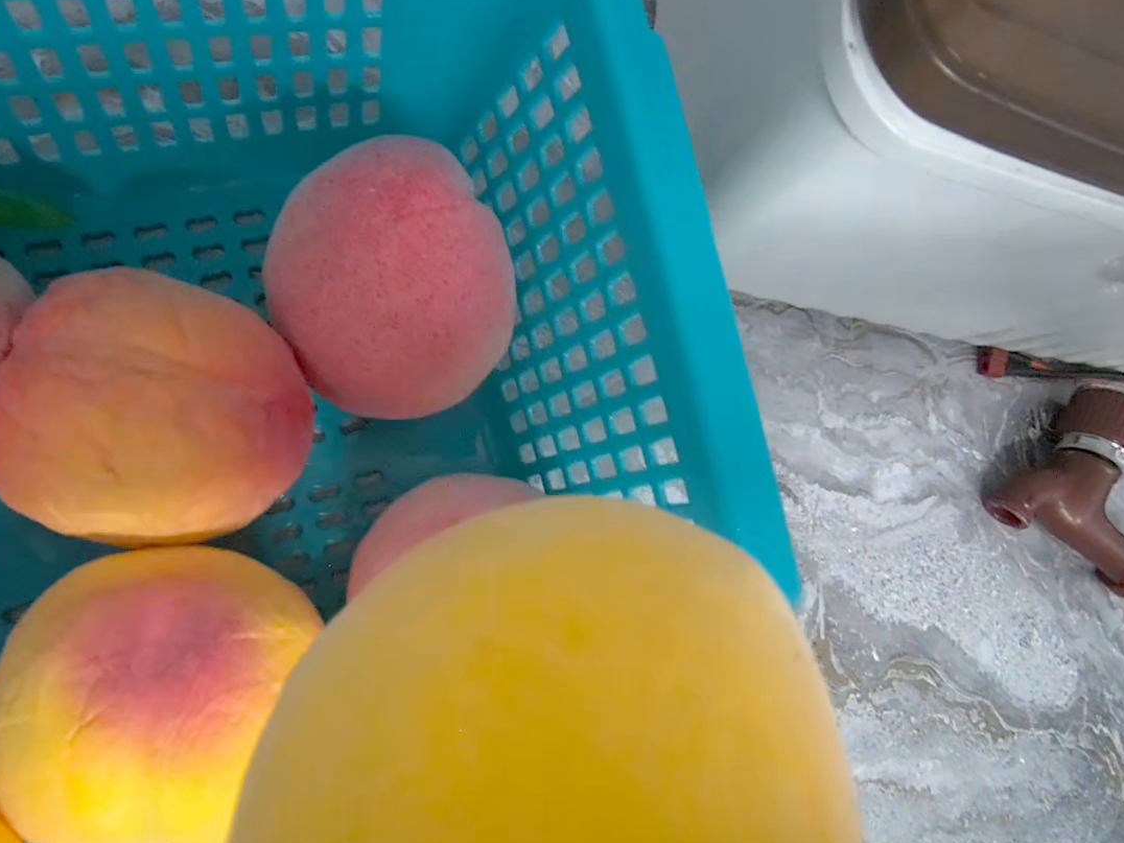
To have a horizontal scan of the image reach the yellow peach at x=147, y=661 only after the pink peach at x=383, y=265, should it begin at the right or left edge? right
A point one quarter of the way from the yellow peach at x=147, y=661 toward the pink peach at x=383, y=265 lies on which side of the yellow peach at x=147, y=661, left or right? right
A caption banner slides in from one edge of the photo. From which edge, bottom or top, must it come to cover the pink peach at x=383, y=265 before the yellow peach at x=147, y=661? top
